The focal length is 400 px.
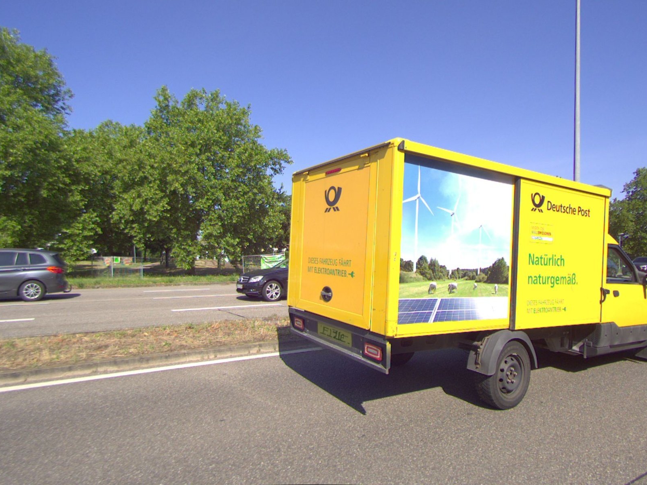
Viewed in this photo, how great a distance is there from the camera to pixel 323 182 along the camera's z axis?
9.08 ft

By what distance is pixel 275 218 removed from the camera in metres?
2.60

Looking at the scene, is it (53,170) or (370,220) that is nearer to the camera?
(370,220)

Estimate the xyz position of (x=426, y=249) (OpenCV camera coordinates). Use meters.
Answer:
(0.85, 0.06, 3.28)

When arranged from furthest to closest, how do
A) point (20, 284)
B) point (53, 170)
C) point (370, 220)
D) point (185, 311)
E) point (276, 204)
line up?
point (53, 170)
point (20, 284)
point (185, 311)
point (370, 220)
point (276, 204)

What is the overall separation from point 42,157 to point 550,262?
28696 mm

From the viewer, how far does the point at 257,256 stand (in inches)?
110

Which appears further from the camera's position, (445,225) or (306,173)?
(445,225)

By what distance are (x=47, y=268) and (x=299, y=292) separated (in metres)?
12.9

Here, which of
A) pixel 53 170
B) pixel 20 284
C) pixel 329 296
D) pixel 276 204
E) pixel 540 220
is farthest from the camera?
pixel 53 170

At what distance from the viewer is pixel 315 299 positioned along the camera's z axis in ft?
8.95

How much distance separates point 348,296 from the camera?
2.89 metres

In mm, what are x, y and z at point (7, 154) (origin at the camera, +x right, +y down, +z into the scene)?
(-17330, -4609, 21678)

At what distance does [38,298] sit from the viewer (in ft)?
39.5

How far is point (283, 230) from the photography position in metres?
2.58

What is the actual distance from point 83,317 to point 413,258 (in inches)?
300

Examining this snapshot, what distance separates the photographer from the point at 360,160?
2947 millimetres

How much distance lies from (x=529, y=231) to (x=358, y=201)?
6.73 feet

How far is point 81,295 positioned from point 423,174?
1310 centimetres

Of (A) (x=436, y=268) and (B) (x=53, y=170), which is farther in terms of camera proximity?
(B) (x=53, y=170)

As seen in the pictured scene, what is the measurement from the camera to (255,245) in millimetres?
2815

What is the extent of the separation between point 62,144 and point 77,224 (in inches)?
203

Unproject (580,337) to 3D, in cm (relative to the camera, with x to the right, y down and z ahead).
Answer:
(292, 104, 456)
